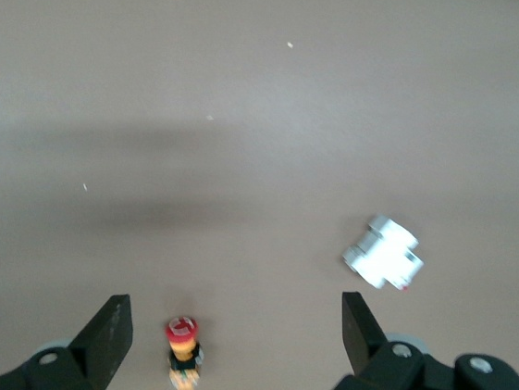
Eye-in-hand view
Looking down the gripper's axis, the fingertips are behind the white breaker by 25.1 centimetres.
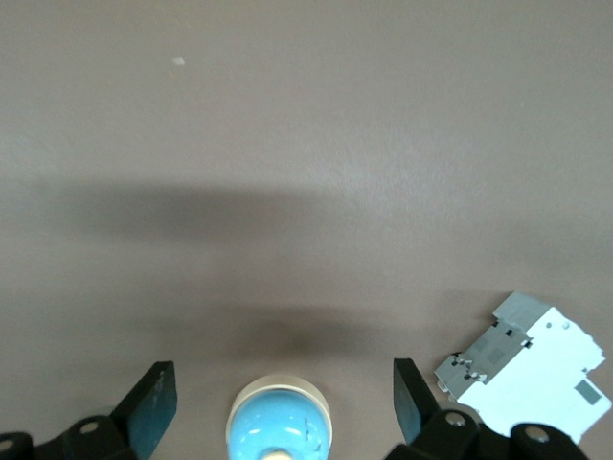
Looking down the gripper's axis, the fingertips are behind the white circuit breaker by 2.9 centimetres.
